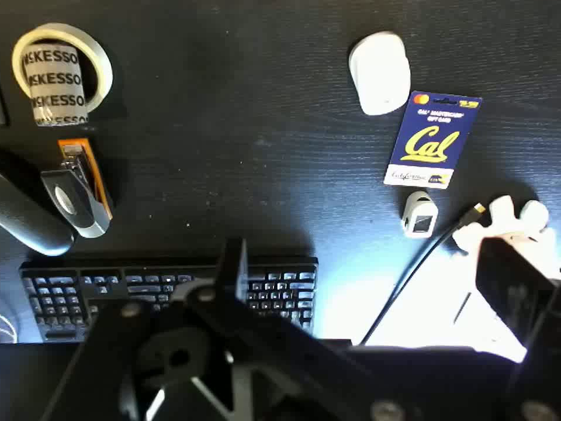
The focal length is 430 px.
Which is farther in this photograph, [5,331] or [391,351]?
[5,331]

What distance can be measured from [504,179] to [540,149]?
5.8cm

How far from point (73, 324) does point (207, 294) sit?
65.9 centimetres

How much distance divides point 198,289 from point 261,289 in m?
0.548

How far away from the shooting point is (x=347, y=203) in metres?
0.611

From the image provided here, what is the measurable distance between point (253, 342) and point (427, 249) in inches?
24.87

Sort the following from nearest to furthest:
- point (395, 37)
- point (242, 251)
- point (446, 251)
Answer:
point (242, 251) < point (395, 37) < point (446, 251)

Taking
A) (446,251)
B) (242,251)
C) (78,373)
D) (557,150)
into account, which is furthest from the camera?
(446,251)

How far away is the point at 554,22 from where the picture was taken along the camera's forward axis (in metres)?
0.480

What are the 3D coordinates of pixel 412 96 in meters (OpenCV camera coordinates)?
(0.160, -0.138, 0.521)

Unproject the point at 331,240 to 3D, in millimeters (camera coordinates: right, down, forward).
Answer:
(78, 46, 651)

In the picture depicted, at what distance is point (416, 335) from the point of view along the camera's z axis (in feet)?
2.635

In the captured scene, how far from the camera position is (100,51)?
18.18 inches

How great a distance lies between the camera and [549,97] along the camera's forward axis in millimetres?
534

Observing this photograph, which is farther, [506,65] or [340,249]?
[340,249]

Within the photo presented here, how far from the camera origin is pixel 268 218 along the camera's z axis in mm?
619

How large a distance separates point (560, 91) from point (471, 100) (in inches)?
4.36

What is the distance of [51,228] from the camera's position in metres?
0.550

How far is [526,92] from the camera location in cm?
52.7

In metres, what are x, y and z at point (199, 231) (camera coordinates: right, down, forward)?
(-0.118, 0.030, 0.624)

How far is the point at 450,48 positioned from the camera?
19.30 inches

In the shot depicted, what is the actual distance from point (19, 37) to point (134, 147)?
0.530 feet

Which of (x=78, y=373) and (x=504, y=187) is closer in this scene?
(x=78, y=373)
